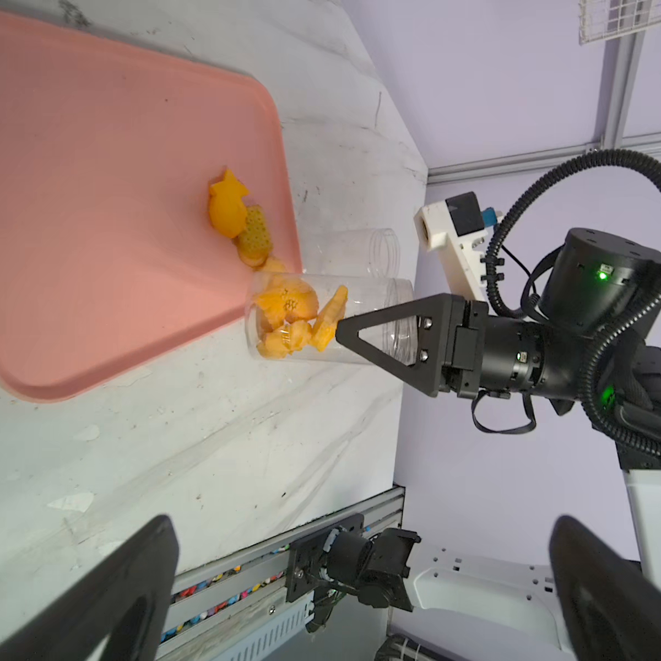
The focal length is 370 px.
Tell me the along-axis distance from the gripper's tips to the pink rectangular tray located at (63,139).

About 21.7 centimetres.

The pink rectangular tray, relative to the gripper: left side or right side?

Left.

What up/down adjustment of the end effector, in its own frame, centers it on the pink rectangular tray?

8.1 centimetres up.

